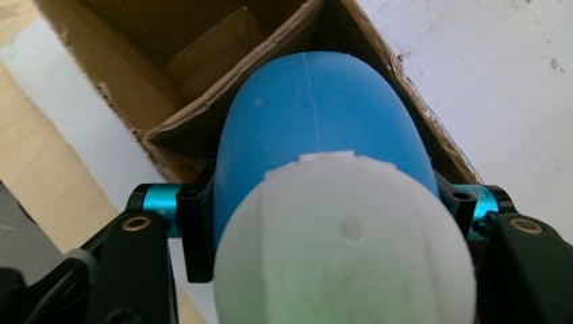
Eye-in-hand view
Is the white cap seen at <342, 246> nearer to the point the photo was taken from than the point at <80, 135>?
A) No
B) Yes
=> B
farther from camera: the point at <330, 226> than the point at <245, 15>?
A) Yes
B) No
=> B
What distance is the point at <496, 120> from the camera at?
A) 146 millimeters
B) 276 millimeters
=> B
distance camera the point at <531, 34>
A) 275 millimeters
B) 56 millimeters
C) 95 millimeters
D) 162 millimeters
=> A
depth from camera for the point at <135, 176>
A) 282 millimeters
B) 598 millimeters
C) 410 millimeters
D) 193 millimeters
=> A
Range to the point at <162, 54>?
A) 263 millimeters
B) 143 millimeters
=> A
